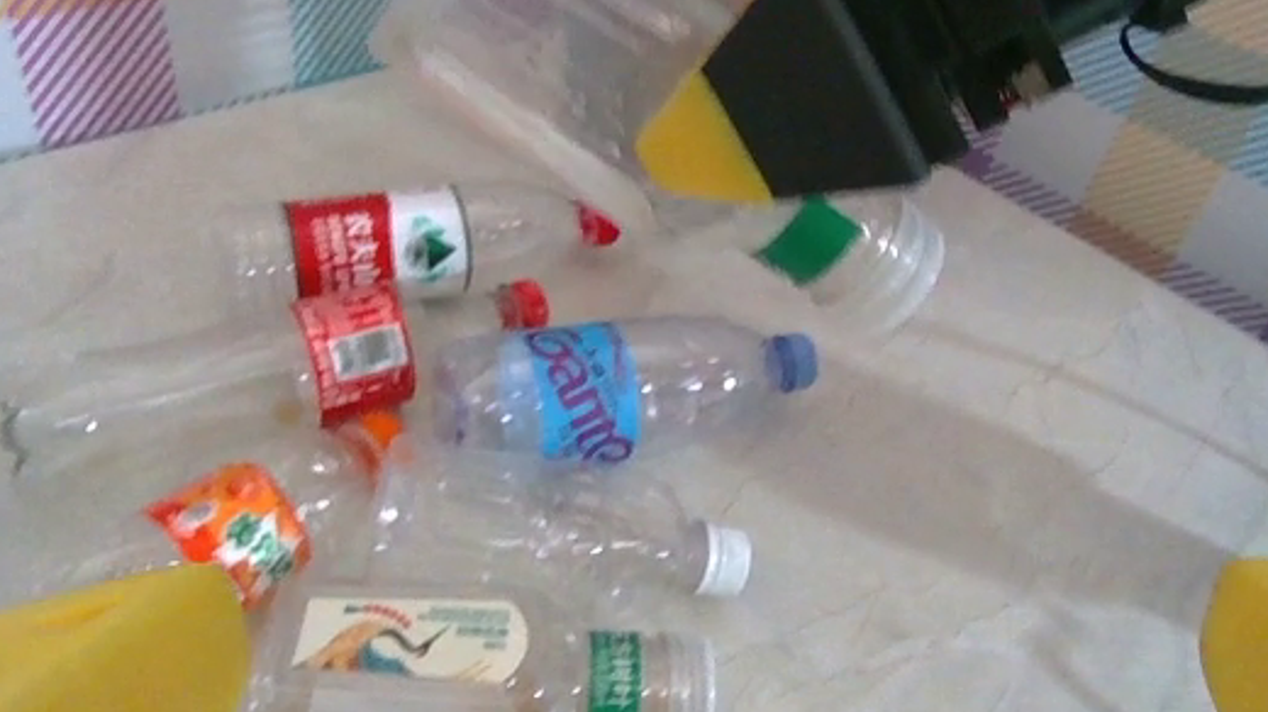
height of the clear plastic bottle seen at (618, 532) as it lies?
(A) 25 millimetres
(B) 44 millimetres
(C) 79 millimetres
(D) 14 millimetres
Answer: (B) 44 millimetres
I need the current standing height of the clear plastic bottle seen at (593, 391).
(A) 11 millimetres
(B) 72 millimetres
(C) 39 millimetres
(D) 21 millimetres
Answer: (B) 72 millimetres
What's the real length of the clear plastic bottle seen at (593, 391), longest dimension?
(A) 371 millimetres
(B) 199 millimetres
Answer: (B) 199 millimetres
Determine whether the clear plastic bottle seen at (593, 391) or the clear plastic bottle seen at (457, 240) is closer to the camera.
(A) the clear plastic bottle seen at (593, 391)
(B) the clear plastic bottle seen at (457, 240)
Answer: (A) the clear plastic bottle seen at (593, 391)
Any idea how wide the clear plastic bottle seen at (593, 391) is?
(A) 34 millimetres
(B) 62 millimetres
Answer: (B) 62 millimetres
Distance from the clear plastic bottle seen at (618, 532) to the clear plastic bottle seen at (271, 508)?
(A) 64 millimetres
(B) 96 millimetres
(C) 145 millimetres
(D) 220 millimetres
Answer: (C) 145 millimetres
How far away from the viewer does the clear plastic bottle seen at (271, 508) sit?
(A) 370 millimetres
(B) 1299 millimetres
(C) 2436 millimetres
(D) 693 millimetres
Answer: (A) 370 millimetres
